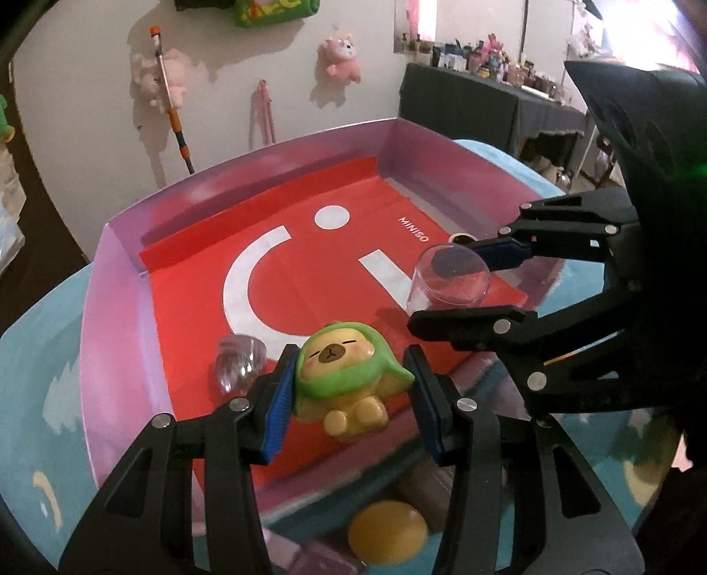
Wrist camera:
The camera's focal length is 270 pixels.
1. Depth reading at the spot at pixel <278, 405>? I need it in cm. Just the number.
7.9
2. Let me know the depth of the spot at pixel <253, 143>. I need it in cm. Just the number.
104.7
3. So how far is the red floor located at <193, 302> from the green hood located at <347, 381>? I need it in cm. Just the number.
15.9
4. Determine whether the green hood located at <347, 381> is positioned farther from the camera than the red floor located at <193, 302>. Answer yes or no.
No
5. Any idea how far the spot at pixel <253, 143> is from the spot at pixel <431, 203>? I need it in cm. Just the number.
107.7
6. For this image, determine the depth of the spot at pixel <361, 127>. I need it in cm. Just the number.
24.7
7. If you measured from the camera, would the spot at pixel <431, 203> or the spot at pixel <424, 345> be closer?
spot at pixel <424, 345>
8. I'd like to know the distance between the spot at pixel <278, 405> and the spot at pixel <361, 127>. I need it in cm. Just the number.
26.1
